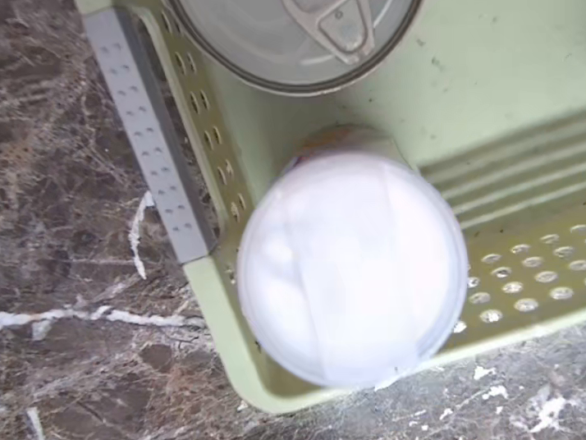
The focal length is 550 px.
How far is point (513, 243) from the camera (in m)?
0.272
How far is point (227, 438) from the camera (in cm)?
31.0
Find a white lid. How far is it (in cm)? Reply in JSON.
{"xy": [352, 267], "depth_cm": 15.5}
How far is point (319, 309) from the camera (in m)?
0.158
